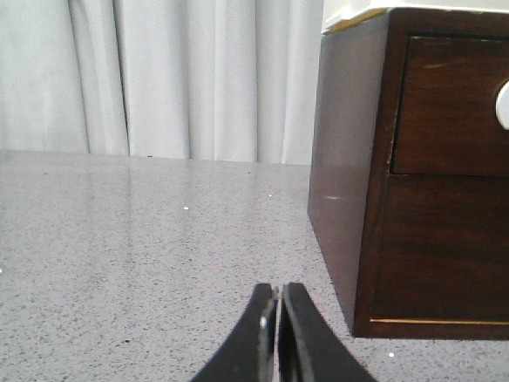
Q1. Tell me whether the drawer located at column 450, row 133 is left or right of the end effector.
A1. Right

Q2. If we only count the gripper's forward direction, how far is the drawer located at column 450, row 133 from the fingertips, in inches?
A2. Around 6.1 in

